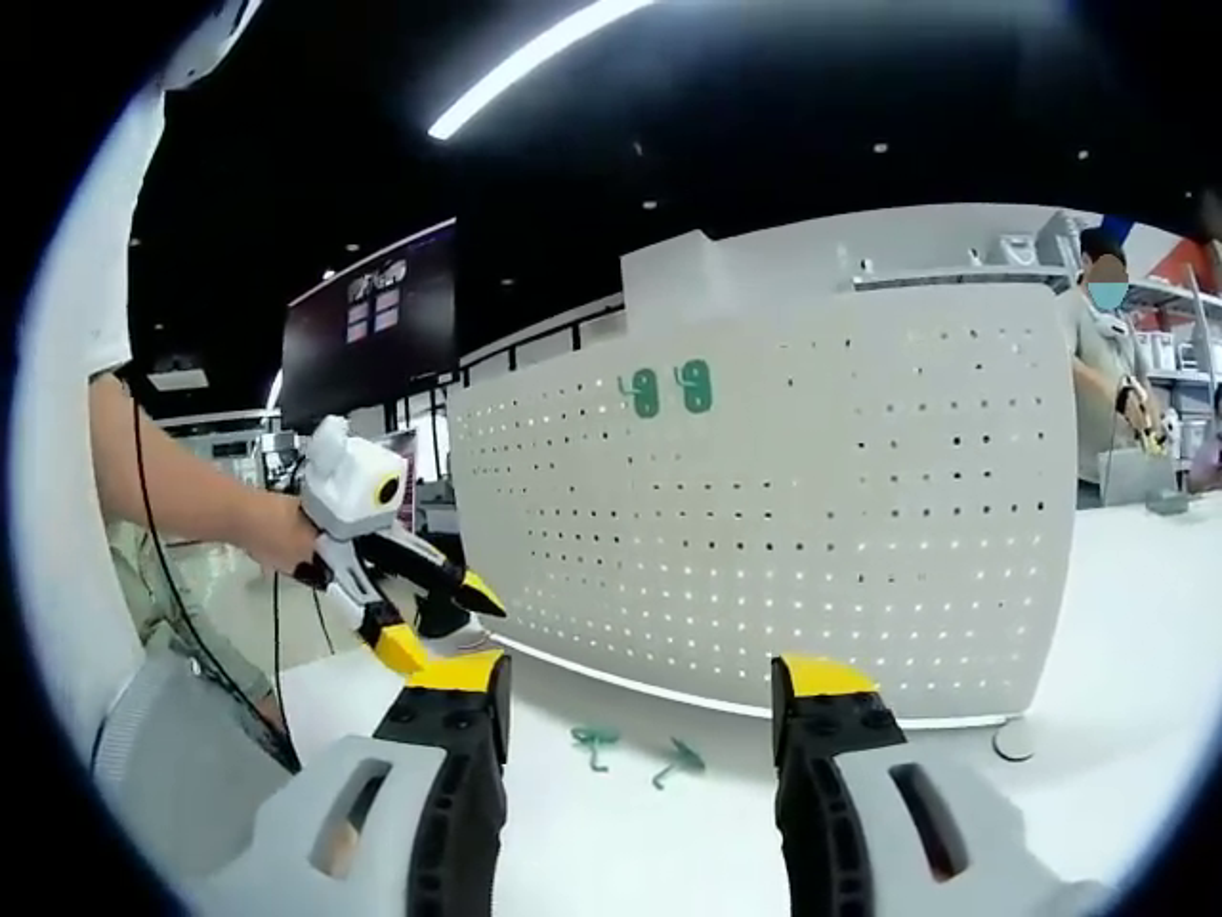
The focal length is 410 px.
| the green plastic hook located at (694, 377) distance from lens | 334 mm |
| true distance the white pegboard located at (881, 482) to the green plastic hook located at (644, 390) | 217 mm |
